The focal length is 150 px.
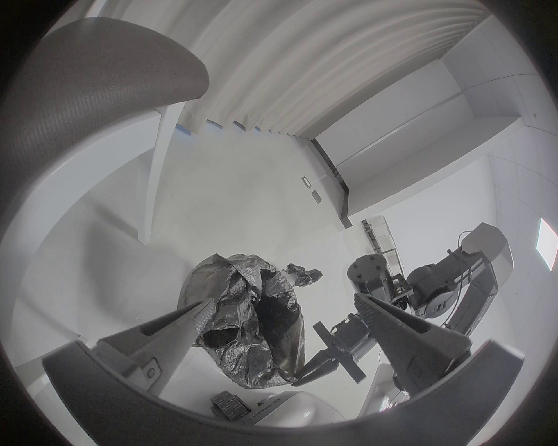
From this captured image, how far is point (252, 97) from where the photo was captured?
63.9 centimetres

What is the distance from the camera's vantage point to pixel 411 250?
2.274 m

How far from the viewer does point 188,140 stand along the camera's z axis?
587 millimetres

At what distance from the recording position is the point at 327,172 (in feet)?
7.098

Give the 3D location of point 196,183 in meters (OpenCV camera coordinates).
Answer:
(-0.330, -0.159, 0.544)

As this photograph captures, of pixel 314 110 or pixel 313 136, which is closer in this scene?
pixel 314 110

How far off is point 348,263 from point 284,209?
0.909 m

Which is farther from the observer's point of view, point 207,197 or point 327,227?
point 327,227

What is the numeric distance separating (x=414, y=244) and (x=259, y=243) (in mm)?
3079

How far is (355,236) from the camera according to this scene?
1.891m

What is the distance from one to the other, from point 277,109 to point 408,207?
8.446 feet

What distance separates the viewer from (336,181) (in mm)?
2438

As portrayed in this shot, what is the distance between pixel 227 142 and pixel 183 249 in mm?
667

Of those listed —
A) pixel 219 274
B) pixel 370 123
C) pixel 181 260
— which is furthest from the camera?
pixel 370 123

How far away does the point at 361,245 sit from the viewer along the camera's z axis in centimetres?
197.6

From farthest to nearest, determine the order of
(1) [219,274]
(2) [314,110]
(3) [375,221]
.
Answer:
1. (3) [375,221]
2. (2) [314,110]
3. (1) [219,274]

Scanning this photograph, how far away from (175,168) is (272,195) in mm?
533

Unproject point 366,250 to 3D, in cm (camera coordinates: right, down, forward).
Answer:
(132.7, 41.1, 206.8)

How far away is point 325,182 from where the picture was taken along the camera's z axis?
1875mm

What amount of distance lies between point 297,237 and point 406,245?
272.0 centimetres

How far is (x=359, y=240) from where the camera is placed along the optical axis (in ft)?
6.565

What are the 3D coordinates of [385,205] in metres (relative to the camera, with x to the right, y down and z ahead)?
(1.121, -0.193, 1.367)

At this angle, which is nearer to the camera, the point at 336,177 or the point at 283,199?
the point at 283,199
